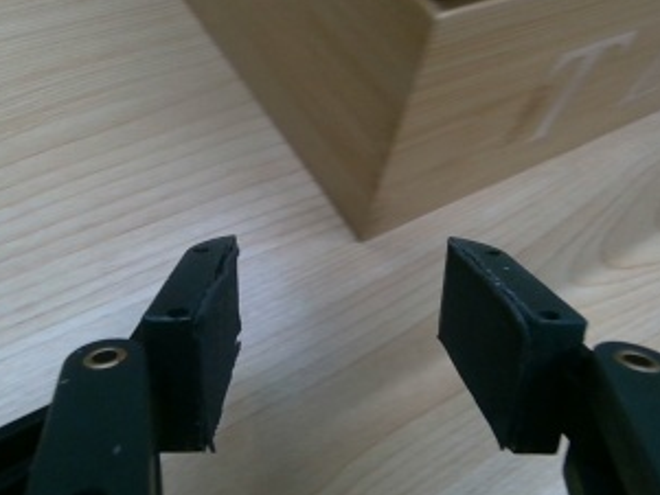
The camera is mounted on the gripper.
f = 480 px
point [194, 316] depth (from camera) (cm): 7.0
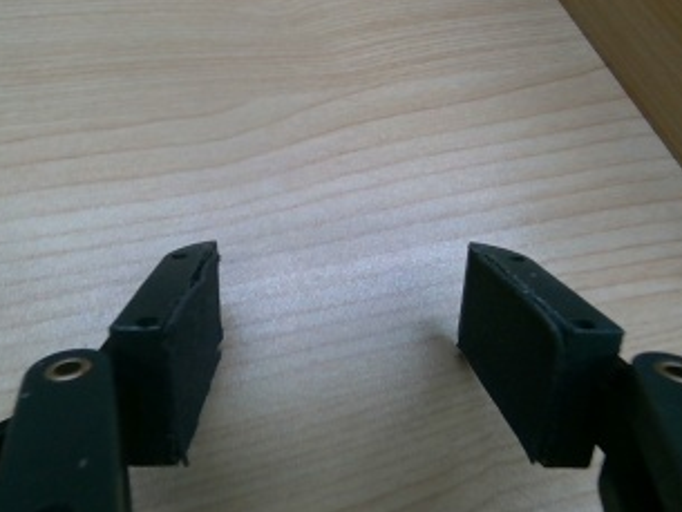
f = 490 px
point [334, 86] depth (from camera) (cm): 14.6
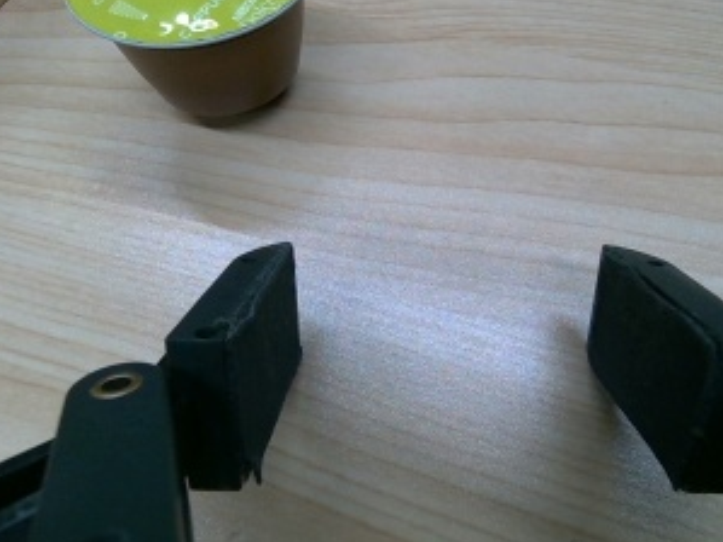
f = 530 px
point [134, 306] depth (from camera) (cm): 11.6
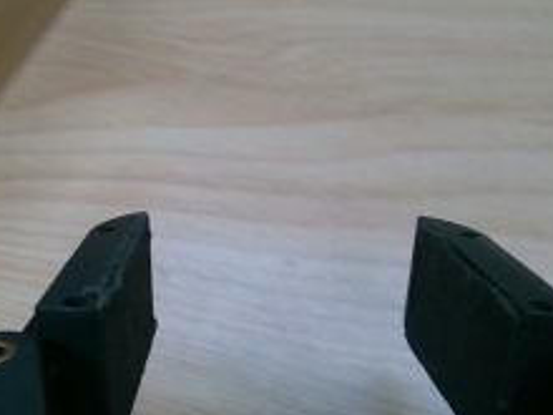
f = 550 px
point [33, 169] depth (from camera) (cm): 16.6
